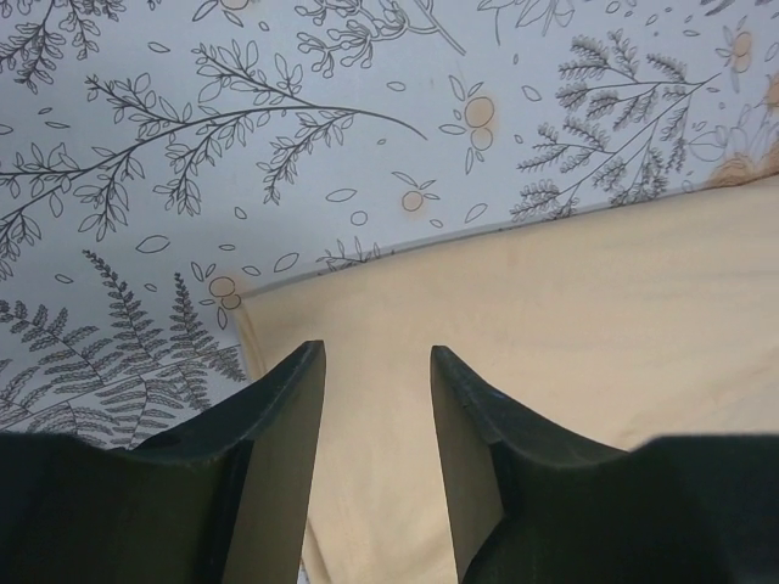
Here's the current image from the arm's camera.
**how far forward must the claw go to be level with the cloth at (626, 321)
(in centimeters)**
~6.7 cm

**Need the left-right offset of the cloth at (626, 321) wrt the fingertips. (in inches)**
right by 5.1 in

